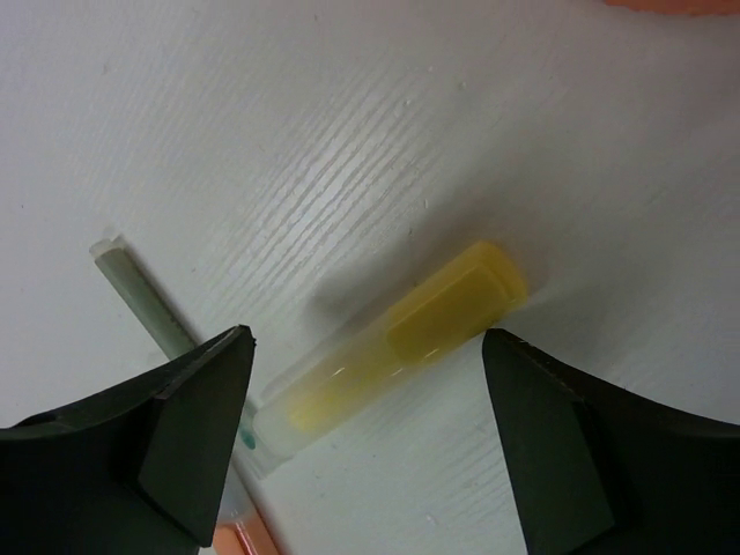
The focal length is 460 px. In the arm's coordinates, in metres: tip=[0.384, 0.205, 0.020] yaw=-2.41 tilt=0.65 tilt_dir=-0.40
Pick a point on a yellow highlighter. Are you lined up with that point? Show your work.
Yellow highlighter: pixel (471, 294)
Going straight down, the gripper lands at: (373, 329)
Offset right in the image ≈ 0.032 m
Offset up in the image ≈ 0.017 m
Image right, in the arm's axes = (cos(yaw), sin(yaw)) = (cos(-2.41), sin(-2.41)) = (-0.744, -0.668)
Image up, in the arm's axes = (-sin(yaw), cos(yaw)) = (0.668, -0.744)
Move = offset right × image right + offset up × image up = 0.032 × (-0.744, -0.668) + 0.017 × (0.668, -0.744) = (-0.012, -0.034) m
New position = tip + move = (0.384, 0.205) + (-0.012, -0.034) = (0.372, 0.171) m
Distance to move = √((-0.012)² + (-0.034)²) = 0.036 m
Lined up (within 0.02 m)? 0.036 ≥ 0.02, so no
